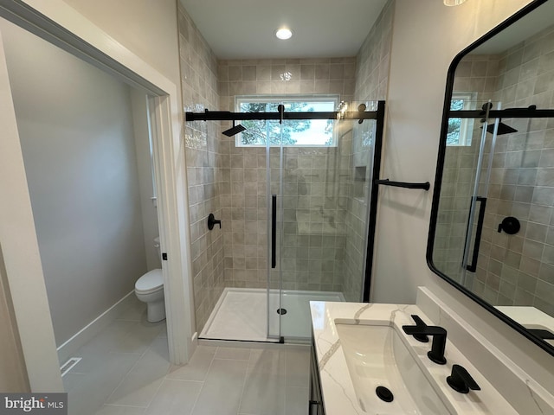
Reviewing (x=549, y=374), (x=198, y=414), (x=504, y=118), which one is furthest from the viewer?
(x=198, y=414)

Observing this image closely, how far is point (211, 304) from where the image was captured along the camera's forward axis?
95.4 inches

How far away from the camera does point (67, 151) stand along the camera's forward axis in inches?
73.2

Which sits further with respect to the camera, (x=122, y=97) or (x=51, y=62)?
(x=122, y=97)

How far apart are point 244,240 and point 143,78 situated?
2021 millimetres

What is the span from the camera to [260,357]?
1904mm

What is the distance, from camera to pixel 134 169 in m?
2.66

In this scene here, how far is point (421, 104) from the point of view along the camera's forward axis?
3.90 ft

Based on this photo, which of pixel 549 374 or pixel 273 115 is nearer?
pixel 549 374

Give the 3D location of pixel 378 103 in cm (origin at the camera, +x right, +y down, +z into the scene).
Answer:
(79, -81, 168)

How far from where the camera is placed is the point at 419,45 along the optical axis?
1.22 m

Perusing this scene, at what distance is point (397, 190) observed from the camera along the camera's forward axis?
146 cm

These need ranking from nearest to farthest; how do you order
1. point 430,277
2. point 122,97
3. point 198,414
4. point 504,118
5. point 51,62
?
1. point 504,118
2. point 430,277
3. point 198,414
4. point 51,62
5. point 122,97

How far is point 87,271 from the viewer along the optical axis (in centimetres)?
206

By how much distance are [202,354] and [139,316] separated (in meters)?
0.99

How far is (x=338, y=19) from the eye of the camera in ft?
5.86

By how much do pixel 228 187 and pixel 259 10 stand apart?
5.62ft

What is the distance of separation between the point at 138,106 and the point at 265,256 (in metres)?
2.42

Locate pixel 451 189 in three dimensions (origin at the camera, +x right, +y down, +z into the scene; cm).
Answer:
(77, -8, 96)

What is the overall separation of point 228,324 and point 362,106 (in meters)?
2.44

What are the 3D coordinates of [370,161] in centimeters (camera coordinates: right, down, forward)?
(80, -40, 186)

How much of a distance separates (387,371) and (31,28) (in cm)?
194

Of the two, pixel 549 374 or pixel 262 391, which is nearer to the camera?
pixel 549 374
